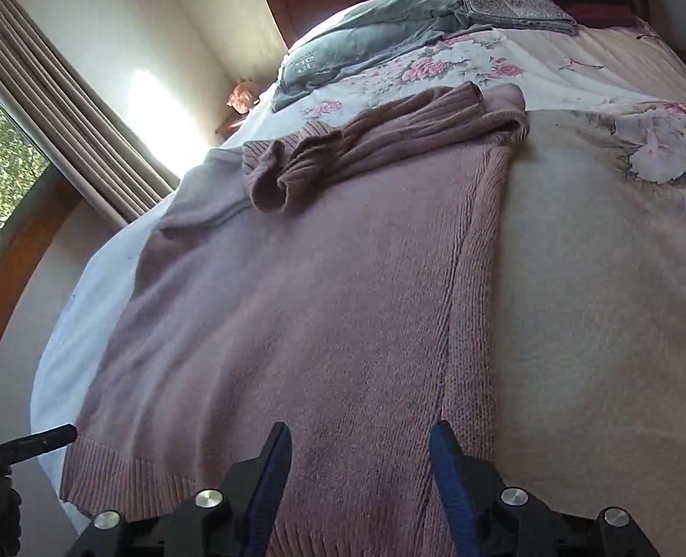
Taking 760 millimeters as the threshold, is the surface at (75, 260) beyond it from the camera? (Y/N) Y
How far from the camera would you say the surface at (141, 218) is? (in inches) 31.7
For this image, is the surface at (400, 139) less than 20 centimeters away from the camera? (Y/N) N
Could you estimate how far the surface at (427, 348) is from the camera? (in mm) 155
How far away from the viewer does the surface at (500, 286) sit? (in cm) 16.3
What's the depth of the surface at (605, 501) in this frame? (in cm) 9.4
